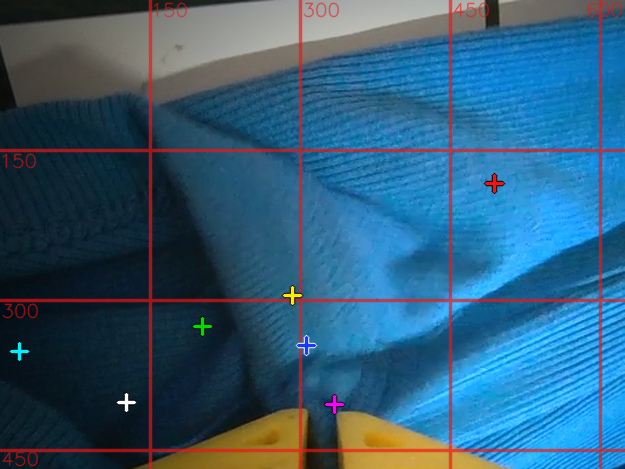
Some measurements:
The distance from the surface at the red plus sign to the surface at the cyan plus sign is 96 mm.
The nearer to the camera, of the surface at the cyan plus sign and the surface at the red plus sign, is the surface at the cyan plus sign.
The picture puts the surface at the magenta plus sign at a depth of 100 mm.
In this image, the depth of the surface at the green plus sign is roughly 98 mm.
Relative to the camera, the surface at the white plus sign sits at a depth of 94 mm.
